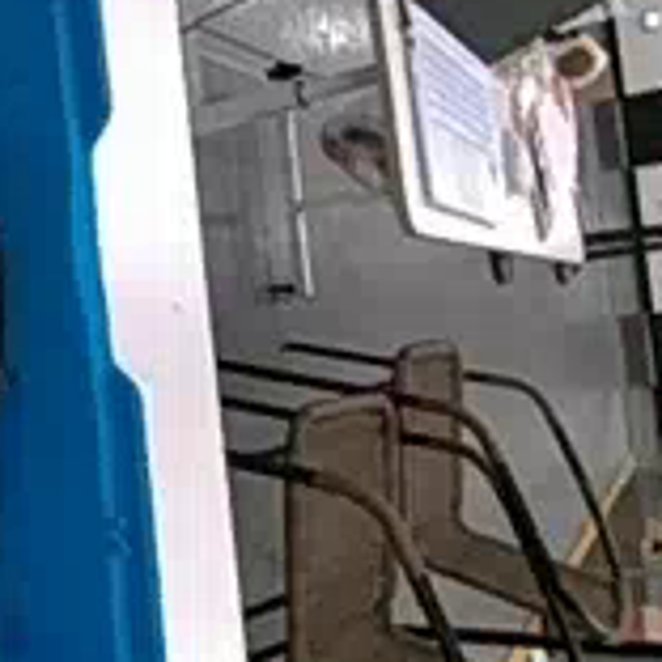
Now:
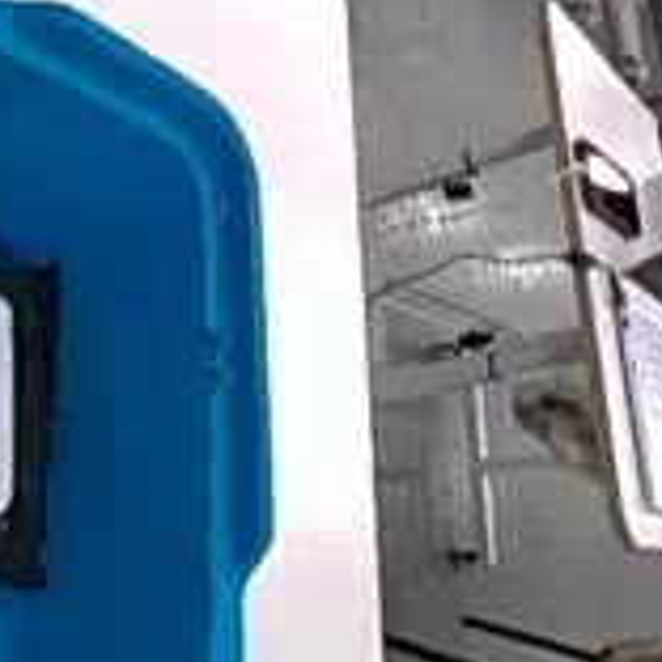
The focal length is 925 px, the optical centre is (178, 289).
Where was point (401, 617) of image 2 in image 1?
[229, 343]
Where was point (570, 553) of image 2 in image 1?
[376, 284]
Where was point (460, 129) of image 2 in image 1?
out of view
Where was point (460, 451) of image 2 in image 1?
[276, 194]
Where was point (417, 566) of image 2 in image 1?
[242, 299]
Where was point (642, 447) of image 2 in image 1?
[424, 151]
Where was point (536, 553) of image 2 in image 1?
[347, 286]
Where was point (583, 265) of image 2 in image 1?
out of view
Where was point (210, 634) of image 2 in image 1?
[70, 180]
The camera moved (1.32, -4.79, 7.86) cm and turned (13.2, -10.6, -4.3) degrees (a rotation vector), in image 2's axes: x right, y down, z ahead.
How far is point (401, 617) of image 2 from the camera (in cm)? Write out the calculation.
Same point in image 1: (229, 343)
Lens distortion: small
Corrected for the turn = (229, 343) rotated by (-13.2, 10.6, 4.3) degrees = (398, 580)
Parallax in y = 580 − 617 = -37 px
Pixels from centre = 580 − 289 = 291 px
Depth = (focal length × move down − pixels from centre × move ahead) / parallax = (925 × (-4.79) − 291 × 7.86) / (-37) = (-4430.75 − 2287.26) / (-37) = -6718.01 / (-37) = 181.6 cm
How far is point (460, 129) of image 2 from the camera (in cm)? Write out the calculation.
Same point in image 1: out of view, so can't triangulate
Depth by eye ≈ 262.3 cm
